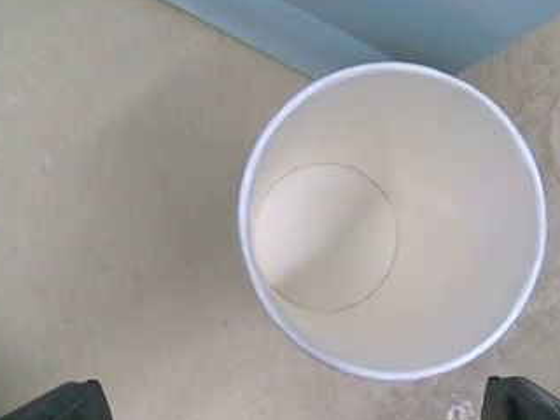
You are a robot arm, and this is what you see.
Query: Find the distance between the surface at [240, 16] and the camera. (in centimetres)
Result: 28.4 cm
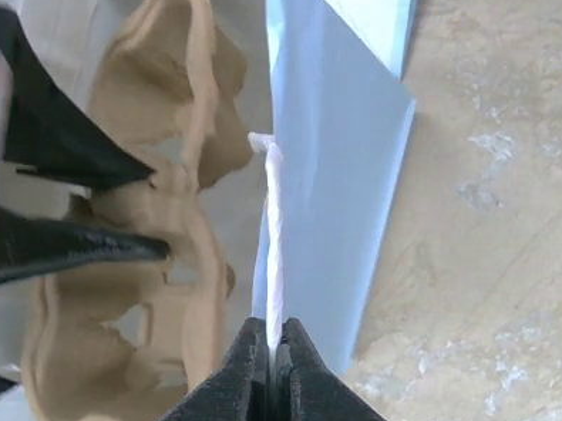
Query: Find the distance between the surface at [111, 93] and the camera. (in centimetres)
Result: 29.4 cm
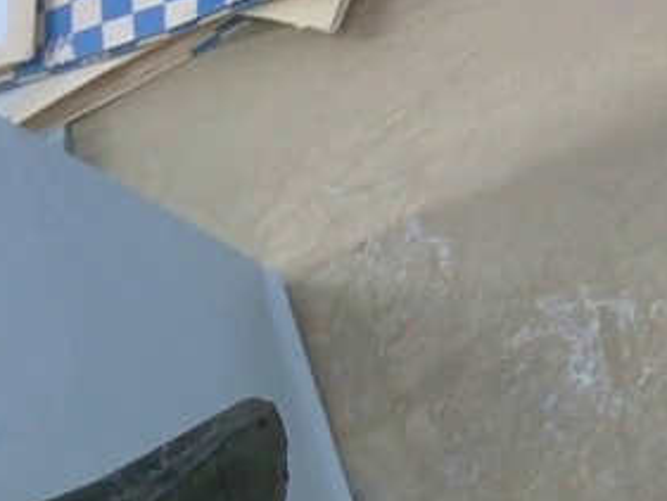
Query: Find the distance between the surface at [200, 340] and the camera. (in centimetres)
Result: 25.2 cm
